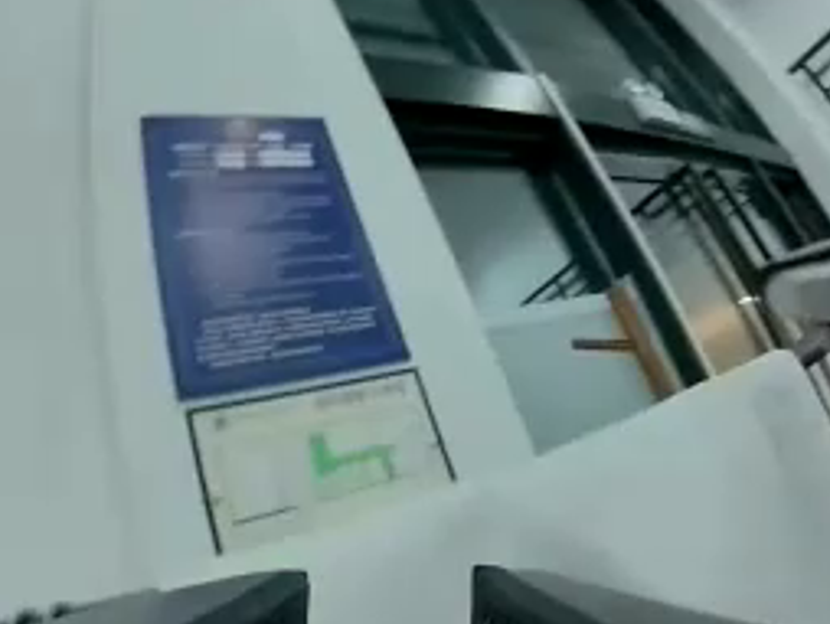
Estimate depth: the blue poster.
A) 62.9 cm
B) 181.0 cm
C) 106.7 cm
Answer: A
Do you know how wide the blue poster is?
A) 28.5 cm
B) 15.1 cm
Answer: A
